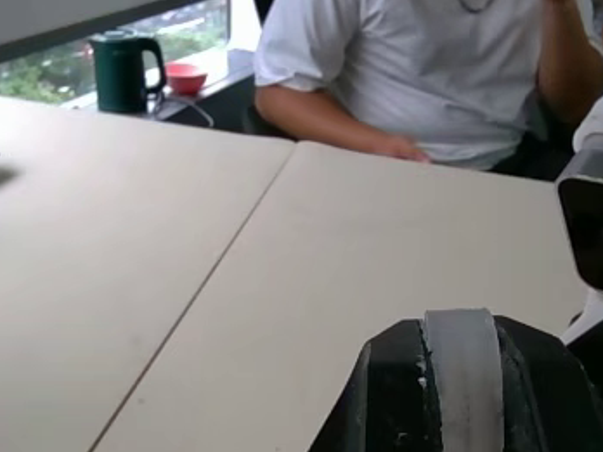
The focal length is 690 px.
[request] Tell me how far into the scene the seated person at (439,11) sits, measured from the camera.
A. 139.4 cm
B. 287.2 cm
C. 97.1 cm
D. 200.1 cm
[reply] C
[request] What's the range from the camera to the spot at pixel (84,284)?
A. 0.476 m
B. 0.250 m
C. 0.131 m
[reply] A
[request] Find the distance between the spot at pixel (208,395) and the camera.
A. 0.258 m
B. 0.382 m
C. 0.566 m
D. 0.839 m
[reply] B
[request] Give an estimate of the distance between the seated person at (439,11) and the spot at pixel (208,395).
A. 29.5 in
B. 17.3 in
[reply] A
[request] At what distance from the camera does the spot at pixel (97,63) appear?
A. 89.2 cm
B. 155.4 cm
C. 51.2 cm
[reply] B
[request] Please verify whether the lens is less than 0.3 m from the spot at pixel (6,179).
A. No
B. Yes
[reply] A
